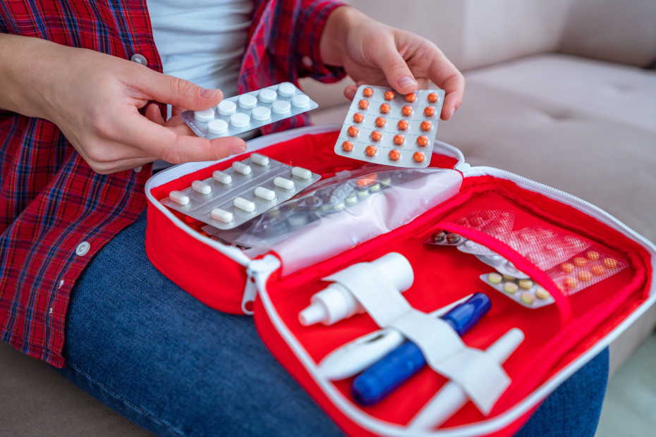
The spot at (x=578, y=239) and the blister pack of white capsule at (x=240, y=191) are 19.6 cm apart.
The depth of the blister pack of orange pill at (x=391, y=126) is 43.4 cm.
Seen from the camera, the spot at (x=578, y=239) lies at a depth of 37.2 cm.
Of the two, the blister pack of white capsule at (x=240, y=191) and the spot at (x=621, y=156), the farther is the spot at (x=621, y=156).
The picture puts the mesh pocket at a depth of 35.8 cm.
Measured point to point, the mesh pocket at (x=544, y=247) and the spot at (x=11, y=197) are 34.0 cm apart.
Looking through the camera, the spot at (x=92, y=214) is about 42.2 cm away.
The actual distance between the spot at (x=92, y=214) and the blister pack of orange pill at (x=391, y=126) is close to 20.4 cm.
